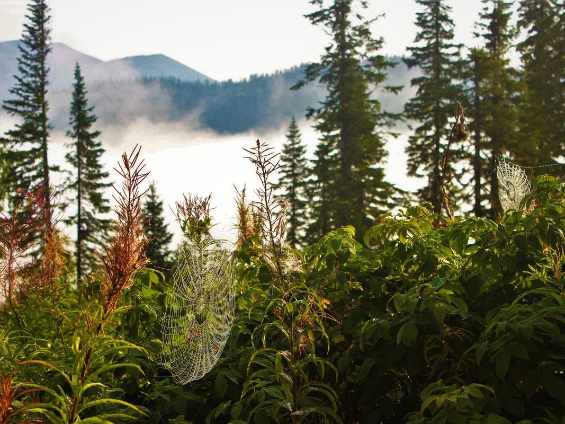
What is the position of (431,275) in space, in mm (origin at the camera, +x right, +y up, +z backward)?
(914, -391, -3400)

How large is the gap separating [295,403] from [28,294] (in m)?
1.83

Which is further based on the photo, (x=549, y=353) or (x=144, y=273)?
(x=144, y=273)

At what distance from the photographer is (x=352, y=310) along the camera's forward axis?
334 centimetres

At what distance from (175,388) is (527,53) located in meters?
36.5

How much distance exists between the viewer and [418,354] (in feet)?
9.94

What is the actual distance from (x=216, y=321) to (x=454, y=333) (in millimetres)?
1356

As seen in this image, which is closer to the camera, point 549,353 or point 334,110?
point 549,353

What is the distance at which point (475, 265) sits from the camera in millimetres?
3346

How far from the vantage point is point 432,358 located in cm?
287

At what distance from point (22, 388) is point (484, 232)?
9.02ft

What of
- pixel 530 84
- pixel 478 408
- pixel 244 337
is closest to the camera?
pixel 478 408

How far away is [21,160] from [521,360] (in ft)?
117

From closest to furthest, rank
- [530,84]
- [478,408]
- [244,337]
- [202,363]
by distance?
[478,408] → [202,363] → [244,337] → [530,84]

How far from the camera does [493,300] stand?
328 cm

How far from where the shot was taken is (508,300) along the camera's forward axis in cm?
321

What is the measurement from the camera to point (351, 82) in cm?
3647

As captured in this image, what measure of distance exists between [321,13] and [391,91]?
23.8 ft

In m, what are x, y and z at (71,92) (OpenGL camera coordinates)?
(-14.32, 8.09, -37.03)

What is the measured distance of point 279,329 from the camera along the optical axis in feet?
10.4

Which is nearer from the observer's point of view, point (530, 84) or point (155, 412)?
point (155, 412)

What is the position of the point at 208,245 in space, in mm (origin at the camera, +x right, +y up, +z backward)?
(-504, -225, -3735)

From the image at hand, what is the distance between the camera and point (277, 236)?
2651mm
